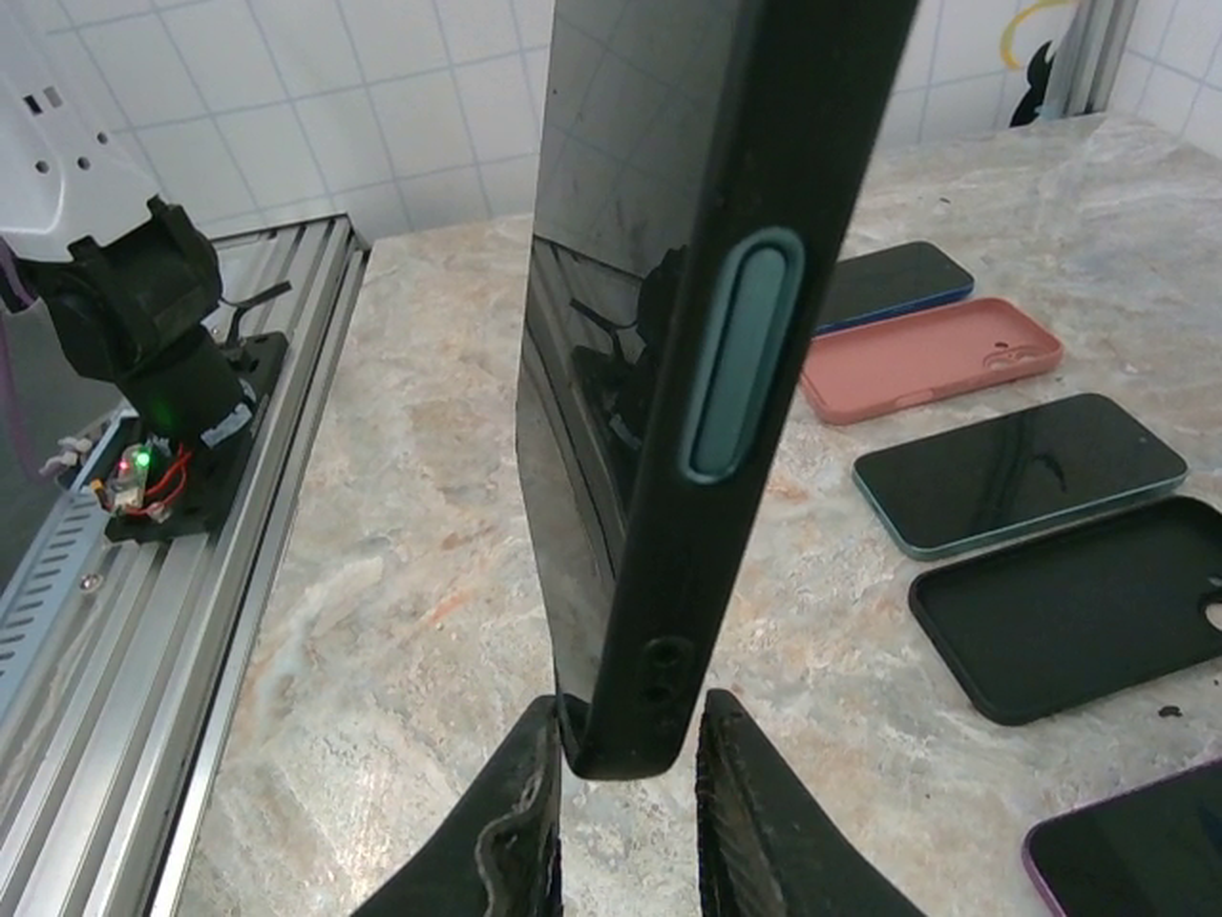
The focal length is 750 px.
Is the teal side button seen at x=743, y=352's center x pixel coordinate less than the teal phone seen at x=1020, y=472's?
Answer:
yes
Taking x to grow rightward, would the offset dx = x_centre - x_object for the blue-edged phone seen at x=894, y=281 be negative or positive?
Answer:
negative
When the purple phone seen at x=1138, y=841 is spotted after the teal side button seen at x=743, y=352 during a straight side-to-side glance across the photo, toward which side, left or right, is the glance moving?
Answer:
right
